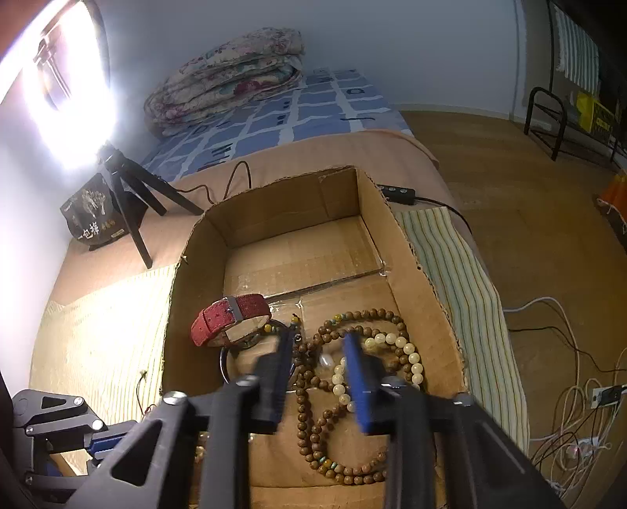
3D dist the striped mat at [463, 274] to the spot at pixel [277, 146]:
38.5 cm
red watch strap pixel:
[231, 319]
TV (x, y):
not found
folded quilt pixel:
[227, 94]
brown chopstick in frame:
NO
